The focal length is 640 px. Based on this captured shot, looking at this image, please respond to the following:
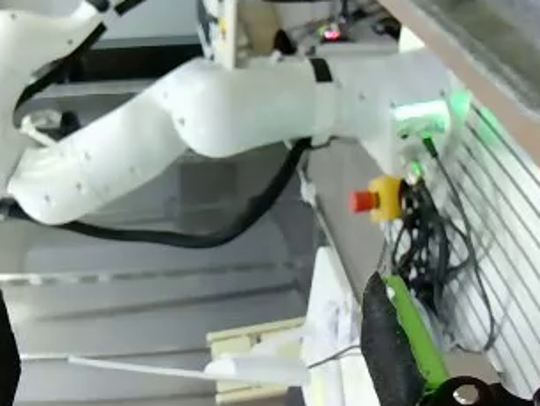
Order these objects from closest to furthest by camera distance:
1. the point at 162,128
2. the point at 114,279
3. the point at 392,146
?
the point at 162,128
the point at 392,146
the point at 114,279

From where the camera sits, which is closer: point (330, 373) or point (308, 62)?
point (308, 62)

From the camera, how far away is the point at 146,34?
14.094 ft

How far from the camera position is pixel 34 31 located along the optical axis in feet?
2.938

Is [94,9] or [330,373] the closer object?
[94,9]

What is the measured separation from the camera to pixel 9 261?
370.7 centimetres

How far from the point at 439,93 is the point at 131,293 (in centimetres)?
318.0

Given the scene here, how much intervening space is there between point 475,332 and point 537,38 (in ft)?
1.745

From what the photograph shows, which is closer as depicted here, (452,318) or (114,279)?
(452,318)

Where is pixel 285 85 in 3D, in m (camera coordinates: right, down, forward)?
(0.023, -0.156, 0.865)

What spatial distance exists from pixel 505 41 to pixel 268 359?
78.8 centimetres

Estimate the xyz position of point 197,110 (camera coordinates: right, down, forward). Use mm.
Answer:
(-93, -119, 829)

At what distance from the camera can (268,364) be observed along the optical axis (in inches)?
43.81

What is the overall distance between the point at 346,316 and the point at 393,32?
6.020ft

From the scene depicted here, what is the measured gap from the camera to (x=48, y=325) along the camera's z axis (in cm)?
348.6

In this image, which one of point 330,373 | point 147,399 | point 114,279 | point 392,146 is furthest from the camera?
point 114,279

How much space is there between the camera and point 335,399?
1175 mm

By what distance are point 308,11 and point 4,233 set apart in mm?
2345

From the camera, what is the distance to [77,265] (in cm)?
383.9

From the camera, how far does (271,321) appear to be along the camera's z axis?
3898 millimetres

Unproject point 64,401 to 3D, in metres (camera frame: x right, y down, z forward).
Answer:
(-1.044, 1.067, 3.203)

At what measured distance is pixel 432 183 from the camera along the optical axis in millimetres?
958

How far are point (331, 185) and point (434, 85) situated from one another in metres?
3.248
